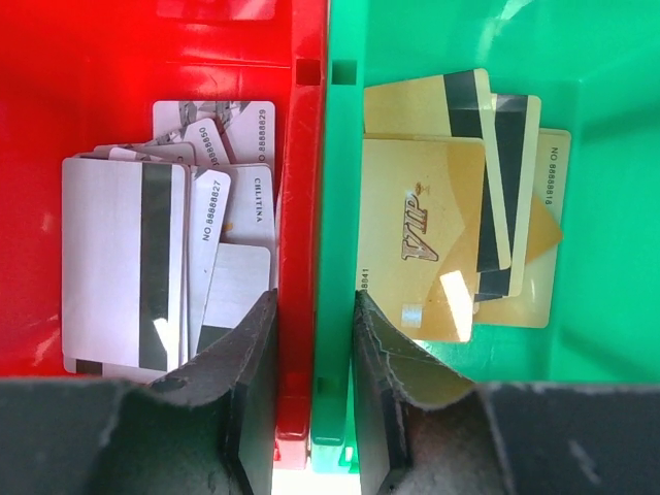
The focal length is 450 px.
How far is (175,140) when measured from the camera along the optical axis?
203 mm

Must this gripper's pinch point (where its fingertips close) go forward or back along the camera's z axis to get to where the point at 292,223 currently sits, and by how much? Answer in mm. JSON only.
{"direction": "back", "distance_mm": 26}

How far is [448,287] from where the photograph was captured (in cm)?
20.3

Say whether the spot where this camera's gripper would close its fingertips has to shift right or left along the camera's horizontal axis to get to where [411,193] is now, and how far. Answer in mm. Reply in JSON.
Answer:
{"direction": "right", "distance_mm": 42}

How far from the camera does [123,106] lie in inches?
8.04

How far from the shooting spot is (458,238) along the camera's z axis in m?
0.20

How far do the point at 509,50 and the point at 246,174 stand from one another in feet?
0.41

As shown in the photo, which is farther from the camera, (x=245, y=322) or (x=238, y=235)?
(x=238, y=235)

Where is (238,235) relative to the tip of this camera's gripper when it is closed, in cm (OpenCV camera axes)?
(-3.4, -2.2, 4.1)

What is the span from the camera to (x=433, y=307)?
203 millimetres

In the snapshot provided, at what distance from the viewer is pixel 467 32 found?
18.3cm

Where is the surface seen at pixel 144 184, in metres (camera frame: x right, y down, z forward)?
(-0.077, -0.026, 0.182)

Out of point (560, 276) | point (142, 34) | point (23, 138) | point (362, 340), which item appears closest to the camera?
point (362, 340)

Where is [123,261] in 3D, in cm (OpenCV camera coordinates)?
(-8.7, 0.6, 18.4)

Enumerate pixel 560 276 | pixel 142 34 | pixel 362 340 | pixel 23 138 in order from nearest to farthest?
pixel 362 340
pixel 23 138
pixel 142 34
pixel 560 276

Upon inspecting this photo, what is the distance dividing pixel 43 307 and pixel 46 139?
68 mm

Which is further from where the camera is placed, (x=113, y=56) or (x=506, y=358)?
(x=506, y=358)

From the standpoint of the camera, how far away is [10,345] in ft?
0.53

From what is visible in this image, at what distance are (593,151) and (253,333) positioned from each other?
183 millimetres

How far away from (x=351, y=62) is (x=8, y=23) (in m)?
0.13

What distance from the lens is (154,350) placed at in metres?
0.19

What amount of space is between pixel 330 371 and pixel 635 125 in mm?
160

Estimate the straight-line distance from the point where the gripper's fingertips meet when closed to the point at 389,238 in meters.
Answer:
0.06

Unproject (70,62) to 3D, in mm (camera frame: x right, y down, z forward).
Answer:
(-111, -79, 187)

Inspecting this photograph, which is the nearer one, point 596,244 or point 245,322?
point 245,322

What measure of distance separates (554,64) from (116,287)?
0.709 feet

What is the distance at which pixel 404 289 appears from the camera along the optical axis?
201 millimetres
